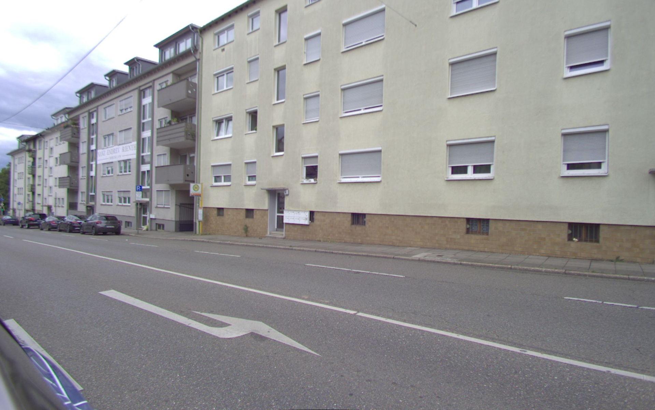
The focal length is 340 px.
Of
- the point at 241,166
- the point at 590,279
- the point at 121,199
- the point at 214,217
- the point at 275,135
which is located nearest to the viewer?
the point at 590,279

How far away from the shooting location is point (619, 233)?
9405mm

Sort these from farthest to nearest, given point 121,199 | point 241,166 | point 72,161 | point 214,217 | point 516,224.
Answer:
point 72,161 > point 121,199 > point 214,217 > point 241,166 > point 516,224

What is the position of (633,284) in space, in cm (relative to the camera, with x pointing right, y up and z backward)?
(637, -160, -697)

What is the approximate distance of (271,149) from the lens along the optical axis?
60.5 ft

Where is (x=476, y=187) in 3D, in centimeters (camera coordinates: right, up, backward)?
(532, 55, -1174)

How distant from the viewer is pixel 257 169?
1908cm

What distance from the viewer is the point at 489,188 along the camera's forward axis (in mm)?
11487

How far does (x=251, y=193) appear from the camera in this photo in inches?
765

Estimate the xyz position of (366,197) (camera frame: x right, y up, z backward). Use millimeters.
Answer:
(1895, 255, -14523)

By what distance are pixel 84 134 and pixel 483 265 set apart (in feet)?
143

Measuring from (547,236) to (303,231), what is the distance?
10130mm

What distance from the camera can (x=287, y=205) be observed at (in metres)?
17.5

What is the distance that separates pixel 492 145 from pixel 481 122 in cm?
84

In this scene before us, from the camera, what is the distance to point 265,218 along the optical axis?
18571mm

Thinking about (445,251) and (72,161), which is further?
(72,161)

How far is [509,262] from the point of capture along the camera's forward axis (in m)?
9.56

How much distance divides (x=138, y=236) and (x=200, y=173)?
21.8 feet

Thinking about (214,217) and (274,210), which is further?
(214,217)

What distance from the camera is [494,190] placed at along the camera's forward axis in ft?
37.3

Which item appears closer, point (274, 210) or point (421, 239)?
point (421, 239)

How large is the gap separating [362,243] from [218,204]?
424 inches

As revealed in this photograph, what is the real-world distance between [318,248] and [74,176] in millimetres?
41653
